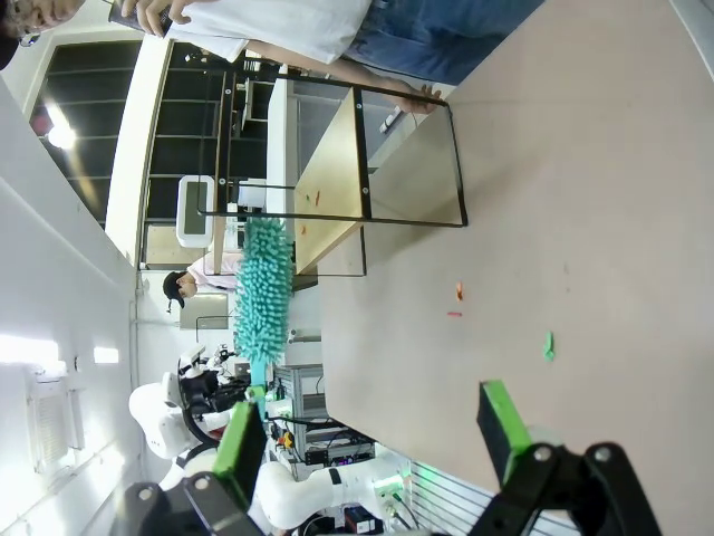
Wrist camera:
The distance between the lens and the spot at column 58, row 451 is 231.8 centimetres.
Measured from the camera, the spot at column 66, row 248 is 288.7 centimetres away.
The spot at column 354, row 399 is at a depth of 100.0 centimetres.
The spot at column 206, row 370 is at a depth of 80.9 centimetres.
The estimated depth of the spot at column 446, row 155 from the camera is 59.8 centimetres.
